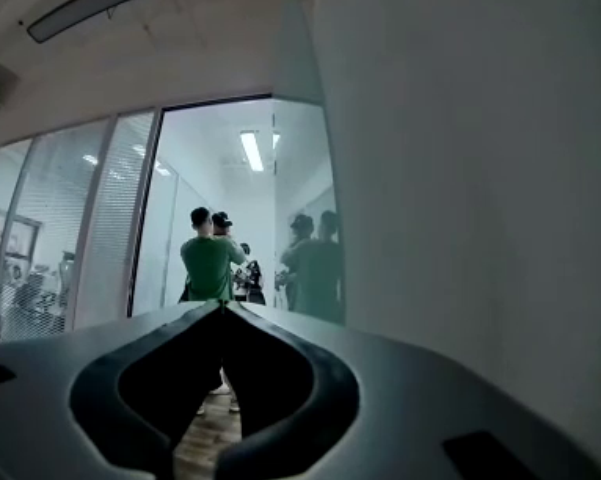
Prompt: Point 159,298 and point 46,162: which of them is farther from the lens? Tell me briefly.
Response: Of point 159,298 and point 46,162, the more distant from the viewpoint is point 159,298.

Prompt: In this picture, how far from the camera is point 33,102? Tell me briefly.
Response: In this image, the depth of point 33,102 is roughly 4 feet.

Prompt: How far into the scene is point 25,267, counting from the camera? Tell me briefly.
Response: From the viewpoint of this photo, point 25,267 is 4 feet away.

